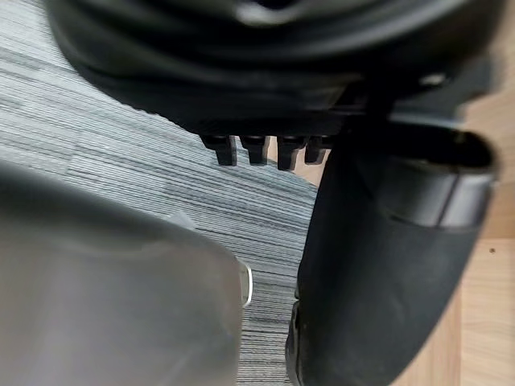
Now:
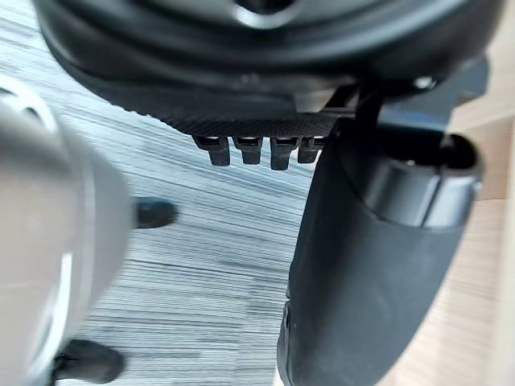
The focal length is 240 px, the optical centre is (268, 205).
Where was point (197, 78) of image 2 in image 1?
on the gripper
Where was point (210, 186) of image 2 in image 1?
[238, 229]
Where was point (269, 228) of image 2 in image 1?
hidden
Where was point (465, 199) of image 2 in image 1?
on the gripper
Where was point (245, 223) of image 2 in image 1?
[278, 270]
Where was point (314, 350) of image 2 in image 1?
on the gripper
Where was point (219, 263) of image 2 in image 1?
[251, 320]
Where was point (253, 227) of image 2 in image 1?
[286, 273]
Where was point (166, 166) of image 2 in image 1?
[190, 209]
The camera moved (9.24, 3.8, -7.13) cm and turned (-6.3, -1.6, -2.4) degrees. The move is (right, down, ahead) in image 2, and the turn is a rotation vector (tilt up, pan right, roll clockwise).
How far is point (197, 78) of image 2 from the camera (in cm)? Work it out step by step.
In image 1: it moves with the camera, so can't triangulate
Depth ≈ 4.5 cm
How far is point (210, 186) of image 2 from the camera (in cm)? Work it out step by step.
In image 1: (238, 229)
Lens distortion: small
With the camera's turn undone = (238, 229) rotated by (6.3, 1.6, 2.4) degrees = (244, 201)
Shift in x = 244 − 210 = 34 px
Pixels from centre = 244 − 268 = -24 px
Depth = (focal length × move right − pixels from centre × move ahead) / shift = (240 × 9.24 − (-24) × (-7.13)) / 34 = (2217.6 − 171.12) / 34 = 2046.48 / 34 = 60.2 cm
